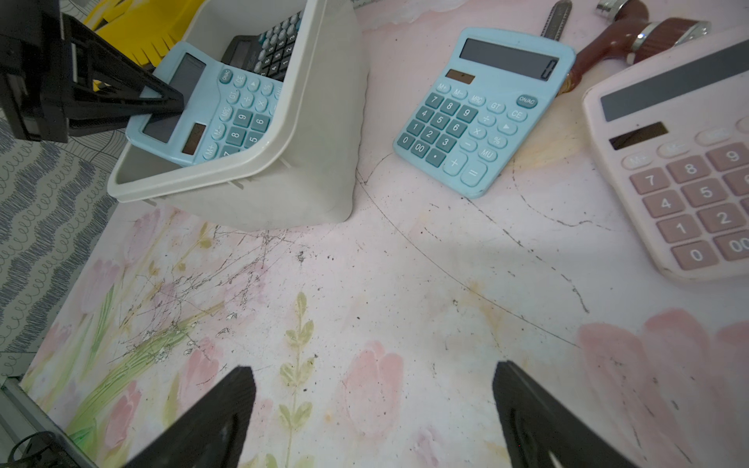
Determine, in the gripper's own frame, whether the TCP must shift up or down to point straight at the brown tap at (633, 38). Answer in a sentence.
To aim directly at the brown tap at (633, 38), the end effector must shift, in its own frame, up.

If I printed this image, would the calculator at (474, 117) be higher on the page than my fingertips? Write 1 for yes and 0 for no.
1.

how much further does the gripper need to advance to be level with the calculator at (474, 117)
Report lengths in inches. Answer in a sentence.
The axial distance from the jaws to the calculator at (474, 117) is 8.6 inches.

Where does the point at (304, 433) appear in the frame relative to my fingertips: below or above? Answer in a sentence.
The point at (304, 433) appears below the fingertips in the frame.

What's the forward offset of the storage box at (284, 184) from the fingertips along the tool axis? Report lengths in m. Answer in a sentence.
Along where the gripper points, the separation between its tips and the storage box at (284, 184) is 0.139 metres.

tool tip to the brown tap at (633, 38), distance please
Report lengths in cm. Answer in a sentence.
The straight-line distance between the gripper tips and the brown tap at (633, 38) is 32.6 centimetres.

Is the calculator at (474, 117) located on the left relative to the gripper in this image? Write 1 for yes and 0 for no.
0

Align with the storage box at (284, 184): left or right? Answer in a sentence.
For alignment with the storage box at (284, 184), the direction of travel is left.

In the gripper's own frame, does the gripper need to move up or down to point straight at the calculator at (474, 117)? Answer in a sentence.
For pointing at the calculator at (474, 117), the required vertical shift in the gripper's frame is up.

